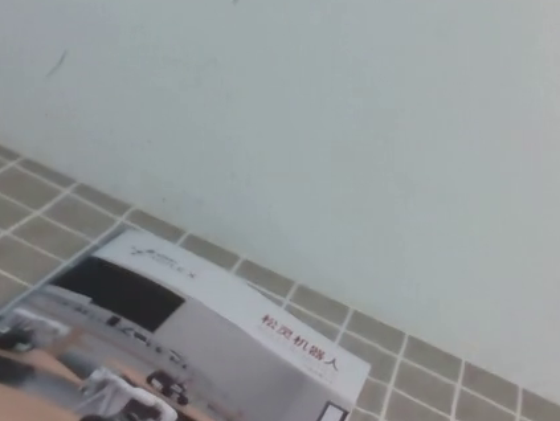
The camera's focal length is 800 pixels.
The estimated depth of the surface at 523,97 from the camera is 51.9 centimeters.
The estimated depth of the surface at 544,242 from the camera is 56.3 centimeters.
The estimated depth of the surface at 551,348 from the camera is 59.8 centimeters.
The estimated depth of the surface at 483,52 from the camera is 51.4 centimeters.
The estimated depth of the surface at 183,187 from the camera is 63.5 centimeters.
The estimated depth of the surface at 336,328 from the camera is 60.3 centimeters.
